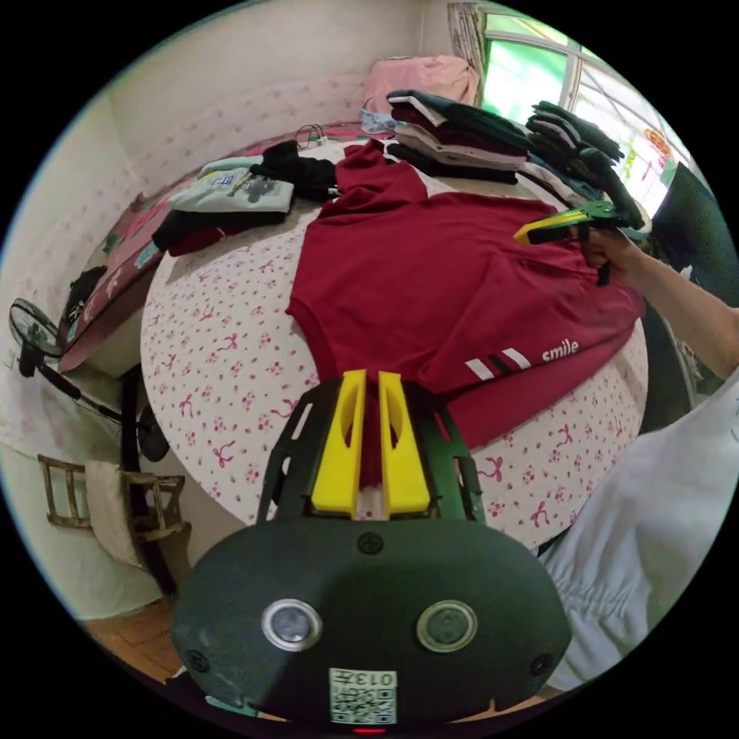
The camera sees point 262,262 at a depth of 318 mm.
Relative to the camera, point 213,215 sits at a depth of 280 mm.
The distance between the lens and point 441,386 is 230 mm.
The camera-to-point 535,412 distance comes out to 218 mm.
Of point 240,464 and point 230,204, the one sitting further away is point 230,204.
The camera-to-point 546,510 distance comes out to 179 mm.
